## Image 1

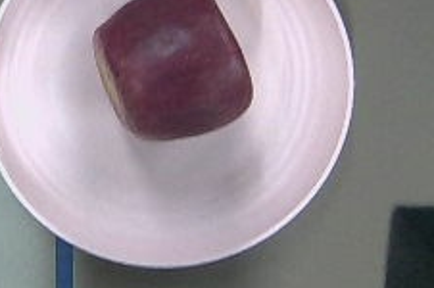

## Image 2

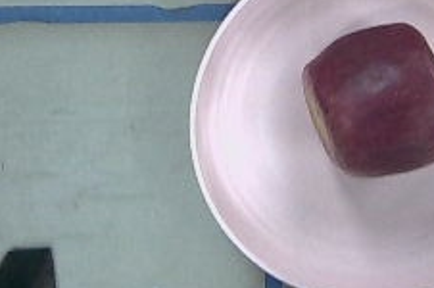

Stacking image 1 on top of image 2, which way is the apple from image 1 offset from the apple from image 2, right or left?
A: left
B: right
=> A
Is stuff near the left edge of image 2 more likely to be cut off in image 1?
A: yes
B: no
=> A
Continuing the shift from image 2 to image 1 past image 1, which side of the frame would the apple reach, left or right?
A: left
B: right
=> A
